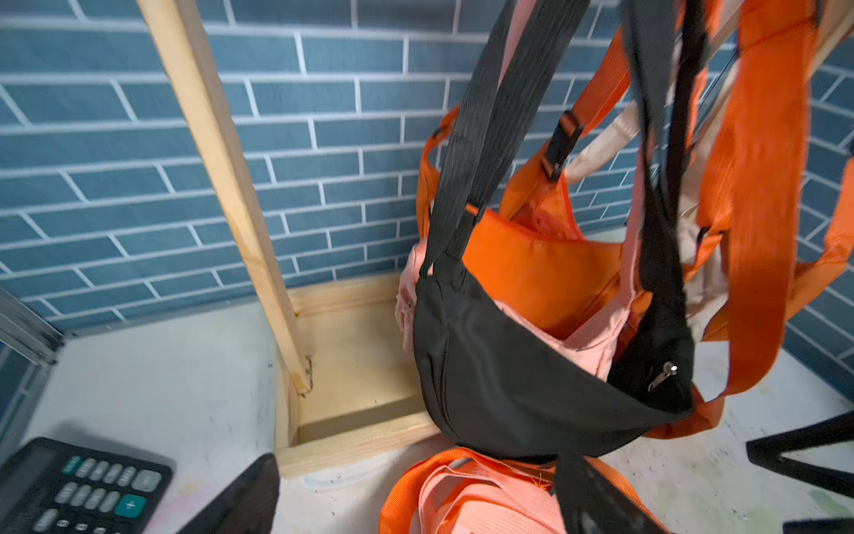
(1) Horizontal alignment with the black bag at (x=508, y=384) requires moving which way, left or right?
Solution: right
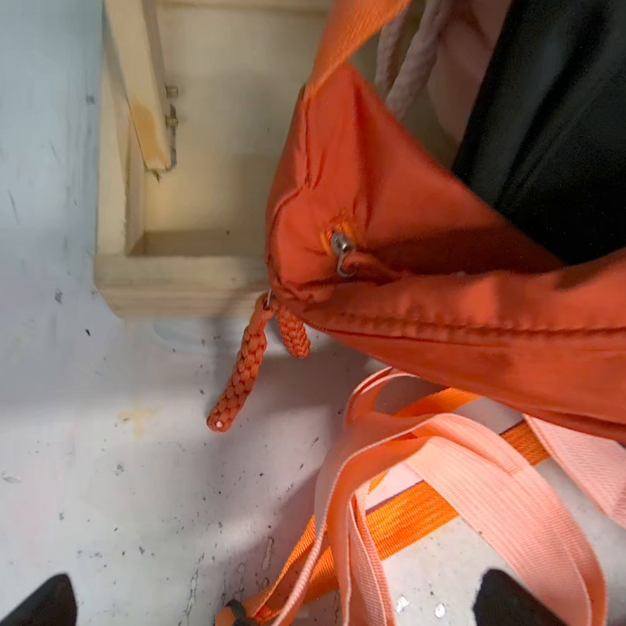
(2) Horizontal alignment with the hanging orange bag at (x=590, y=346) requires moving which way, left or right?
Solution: right
